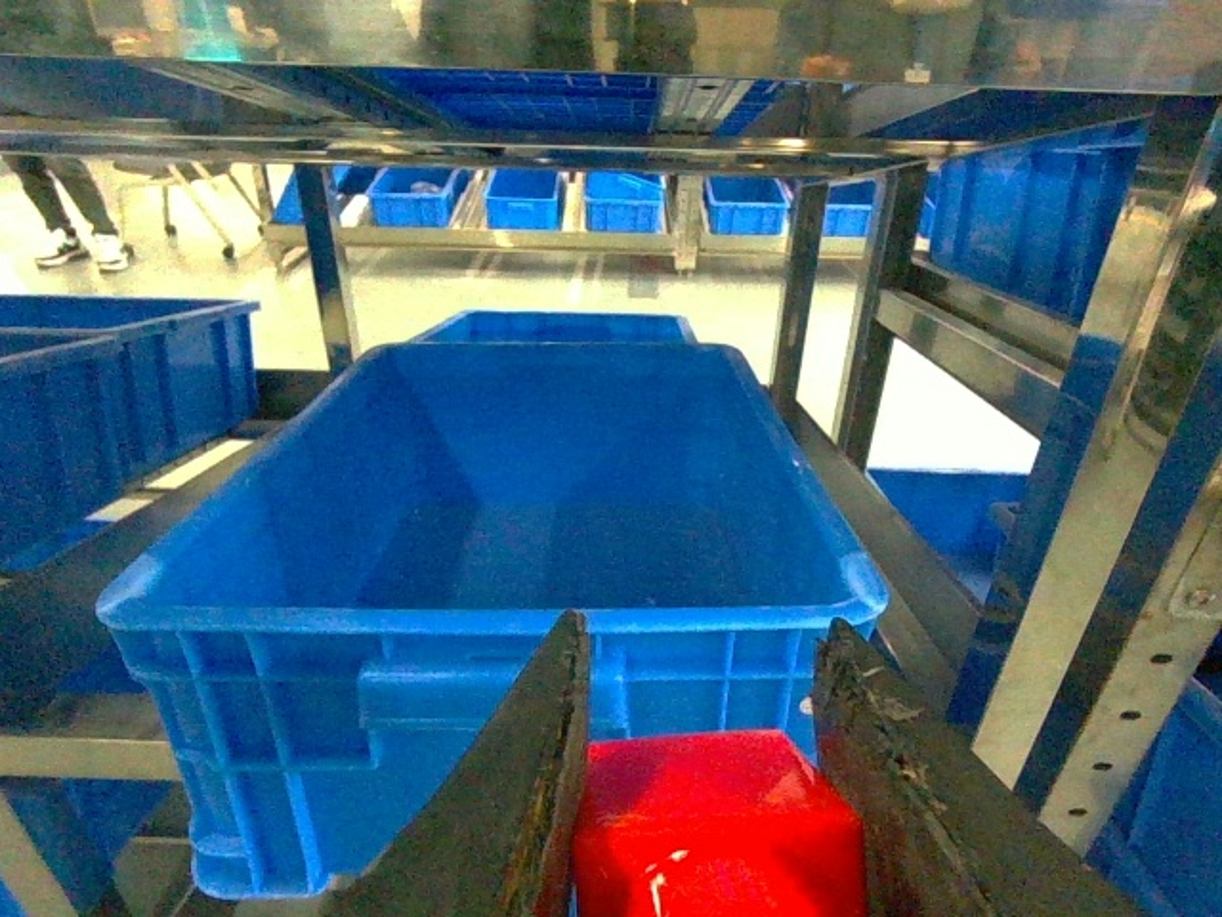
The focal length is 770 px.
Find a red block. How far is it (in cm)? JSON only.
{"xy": [716, 828], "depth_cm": 8.0}
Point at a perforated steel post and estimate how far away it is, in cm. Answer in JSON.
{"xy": [1146, 633], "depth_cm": 45.3}
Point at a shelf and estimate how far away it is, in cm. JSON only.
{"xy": [1077, 554], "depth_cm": 38.8}
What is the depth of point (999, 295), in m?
0.802
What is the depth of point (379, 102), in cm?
51.2
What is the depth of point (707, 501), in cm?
71.6
